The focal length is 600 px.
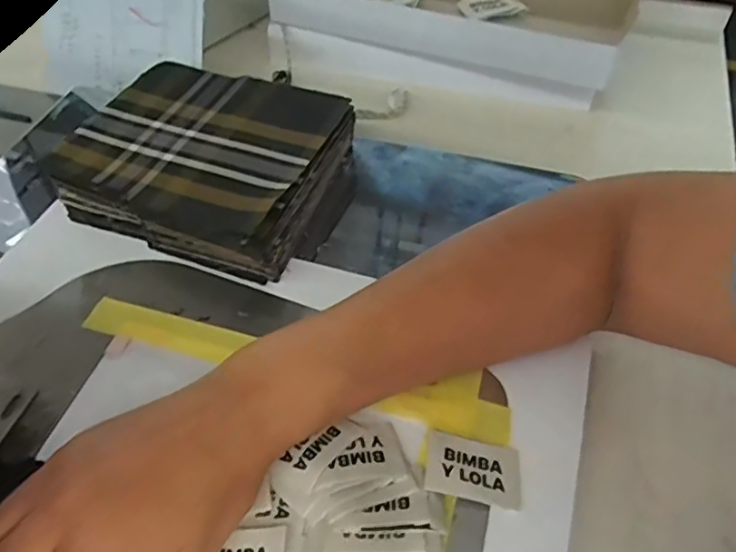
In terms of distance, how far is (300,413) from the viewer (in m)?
0.282

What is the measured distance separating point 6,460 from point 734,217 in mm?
391

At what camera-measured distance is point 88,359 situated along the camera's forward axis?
0.366m

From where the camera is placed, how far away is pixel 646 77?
54.0 centimetres

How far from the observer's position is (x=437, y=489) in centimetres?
30.0

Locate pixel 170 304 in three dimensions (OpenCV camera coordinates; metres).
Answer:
(-0.128, 0.018, 0.388)

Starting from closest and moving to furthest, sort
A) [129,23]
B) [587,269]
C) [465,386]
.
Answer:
[587,269]
[465,386]
[129,23]

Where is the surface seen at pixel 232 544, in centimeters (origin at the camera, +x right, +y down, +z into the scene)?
(-6.6, 13.1, 29.3)

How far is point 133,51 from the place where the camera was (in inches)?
20.98

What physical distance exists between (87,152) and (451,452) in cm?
31.3

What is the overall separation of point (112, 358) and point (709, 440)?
0.355 meters

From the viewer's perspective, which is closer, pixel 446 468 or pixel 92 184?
pixel 446 468

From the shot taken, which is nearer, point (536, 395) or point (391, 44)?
point (536, 395)

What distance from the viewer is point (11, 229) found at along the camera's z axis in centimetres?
49.4

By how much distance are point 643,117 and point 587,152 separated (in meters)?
0.062

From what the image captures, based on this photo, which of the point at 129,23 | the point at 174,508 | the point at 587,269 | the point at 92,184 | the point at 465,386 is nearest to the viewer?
the point at 174,508

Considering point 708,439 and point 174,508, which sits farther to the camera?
point 708,439

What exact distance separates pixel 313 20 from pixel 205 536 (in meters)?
0.454

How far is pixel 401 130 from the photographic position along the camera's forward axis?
1.717 feet

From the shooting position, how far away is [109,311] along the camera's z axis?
38.4cm

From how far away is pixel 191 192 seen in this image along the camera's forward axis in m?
0.387

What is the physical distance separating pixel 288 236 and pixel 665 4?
1.684ft

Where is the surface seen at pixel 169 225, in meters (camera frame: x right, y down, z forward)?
(-0.127, -0.032, 0.384)
